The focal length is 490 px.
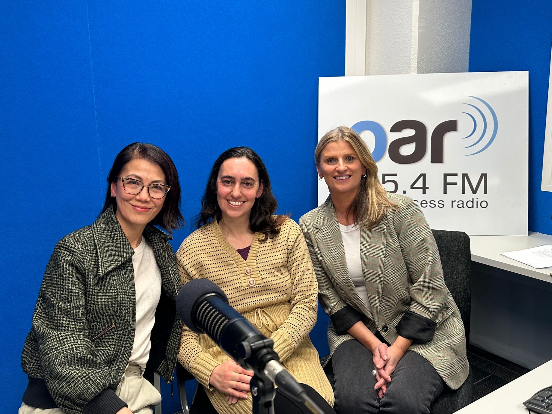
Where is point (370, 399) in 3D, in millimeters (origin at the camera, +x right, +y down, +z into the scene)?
(350, 714, 1840)

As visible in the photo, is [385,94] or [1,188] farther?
[385,94]

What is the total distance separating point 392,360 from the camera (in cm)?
195

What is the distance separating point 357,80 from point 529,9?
1091mm

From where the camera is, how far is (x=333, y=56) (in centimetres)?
311

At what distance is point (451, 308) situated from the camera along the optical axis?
2.08 m

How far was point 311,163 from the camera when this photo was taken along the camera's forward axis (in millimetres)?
3110

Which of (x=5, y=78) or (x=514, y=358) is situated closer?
(x=5, y=78)

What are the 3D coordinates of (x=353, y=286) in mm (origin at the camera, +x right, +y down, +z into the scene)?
(323, 331, 2068)

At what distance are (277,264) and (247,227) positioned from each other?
21 centimetres

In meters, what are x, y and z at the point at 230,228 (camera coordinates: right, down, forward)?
(-0.18, 0.09, 2.00)

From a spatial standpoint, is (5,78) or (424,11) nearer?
(5,78)

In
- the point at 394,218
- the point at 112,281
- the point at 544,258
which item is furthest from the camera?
the point at 544,258

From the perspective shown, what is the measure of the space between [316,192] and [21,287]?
176 centimetres

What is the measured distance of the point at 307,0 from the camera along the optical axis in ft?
9.62

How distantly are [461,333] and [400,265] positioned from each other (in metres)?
0.36

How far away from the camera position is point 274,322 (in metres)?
1.92

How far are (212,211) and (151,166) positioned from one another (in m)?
0.39

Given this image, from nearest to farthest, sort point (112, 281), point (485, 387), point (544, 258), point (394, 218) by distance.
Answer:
point (112, 281) < point (394, 218) < point (544, 258) < point (485, 387)

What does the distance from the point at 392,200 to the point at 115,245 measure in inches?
45.2

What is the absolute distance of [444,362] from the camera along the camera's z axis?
192 centimetres

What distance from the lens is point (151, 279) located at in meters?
1.75

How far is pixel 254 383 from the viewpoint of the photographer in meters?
0.84
